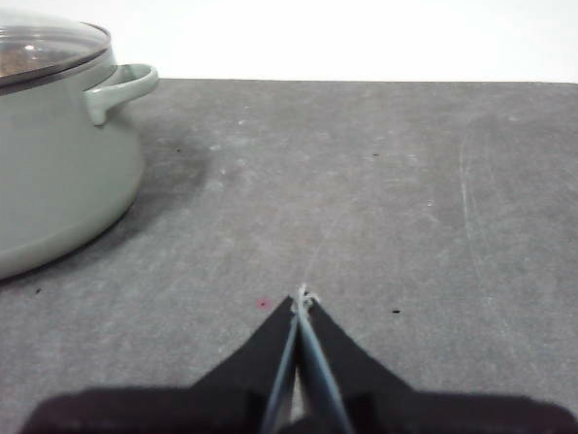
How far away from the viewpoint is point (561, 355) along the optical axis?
251mm

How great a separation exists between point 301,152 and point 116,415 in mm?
452

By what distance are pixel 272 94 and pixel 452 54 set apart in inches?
11.41

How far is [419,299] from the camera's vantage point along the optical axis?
0.963 ft

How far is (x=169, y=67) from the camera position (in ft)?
2.425

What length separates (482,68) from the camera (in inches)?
27.09

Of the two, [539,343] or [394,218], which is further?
[394,218]

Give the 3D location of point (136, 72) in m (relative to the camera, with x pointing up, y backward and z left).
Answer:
(0.112, -0.346, 0.118)

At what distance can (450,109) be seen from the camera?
1.971 feet

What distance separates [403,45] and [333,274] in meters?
0.501

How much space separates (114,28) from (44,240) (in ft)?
1.750

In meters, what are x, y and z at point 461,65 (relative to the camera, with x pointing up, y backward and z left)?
(0.240, -0.690, -0.273)

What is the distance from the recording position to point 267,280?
12.38 inches

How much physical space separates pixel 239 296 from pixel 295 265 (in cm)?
5.1

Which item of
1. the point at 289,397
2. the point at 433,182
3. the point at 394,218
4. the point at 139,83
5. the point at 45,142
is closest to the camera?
the point at 289,397

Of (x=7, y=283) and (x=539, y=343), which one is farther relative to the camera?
(x=7, y=283)

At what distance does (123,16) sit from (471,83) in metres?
0.563

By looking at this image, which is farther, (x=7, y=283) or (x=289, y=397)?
(x=7, y=283)

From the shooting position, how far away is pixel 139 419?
0.053 metres

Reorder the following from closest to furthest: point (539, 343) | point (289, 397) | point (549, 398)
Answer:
point (289, 397)
point (549, 398)
point (539, 343)

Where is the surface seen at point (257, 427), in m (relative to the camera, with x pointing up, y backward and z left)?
(-0.033, -0.068, 0.005)

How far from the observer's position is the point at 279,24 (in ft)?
2.249

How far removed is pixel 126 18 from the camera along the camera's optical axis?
0.705m
